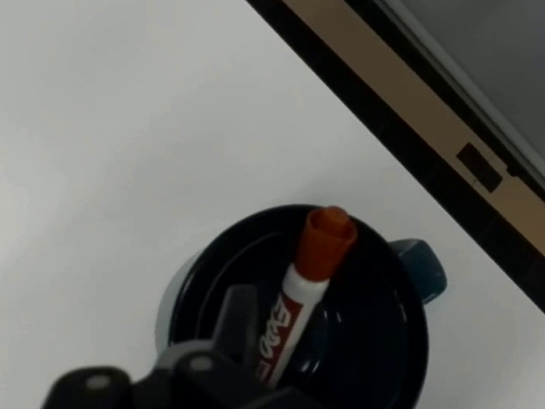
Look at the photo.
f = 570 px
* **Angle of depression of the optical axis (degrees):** 71°
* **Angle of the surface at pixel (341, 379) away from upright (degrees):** 7°
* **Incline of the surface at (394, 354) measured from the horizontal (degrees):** 76°
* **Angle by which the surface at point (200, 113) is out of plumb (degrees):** 90°
